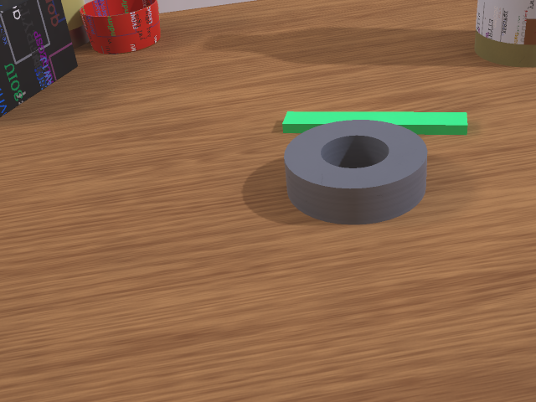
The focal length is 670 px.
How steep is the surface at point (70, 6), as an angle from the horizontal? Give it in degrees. 90°
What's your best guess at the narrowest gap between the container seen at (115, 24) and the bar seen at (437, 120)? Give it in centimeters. 18 cm
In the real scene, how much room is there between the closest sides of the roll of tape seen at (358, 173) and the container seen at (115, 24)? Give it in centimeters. 23 cm
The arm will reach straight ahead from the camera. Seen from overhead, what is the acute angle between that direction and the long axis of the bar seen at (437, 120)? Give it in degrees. 75°
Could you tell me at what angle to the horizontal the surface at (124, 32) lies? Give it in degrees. 84°
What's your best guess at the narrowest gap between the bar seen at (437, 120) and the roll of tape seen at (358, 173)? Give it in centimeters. 2 cm
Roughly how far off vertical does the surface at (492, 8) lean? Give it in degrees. 0°
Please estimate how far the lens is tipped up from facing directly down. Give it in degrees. 58°
